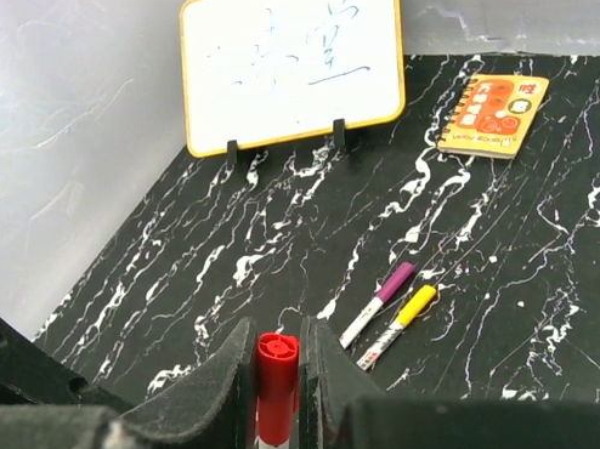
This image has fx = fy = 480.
Query: Is the purple cap at x=403, y=272 beyond a 50 centimetres straight-line reach from the fingertips of the gripper?
Result: No.
Query: If the goal is to move the gripper away from the yellow cap at x=428, y=293, is the correct sideways direction left or right?
Result: left
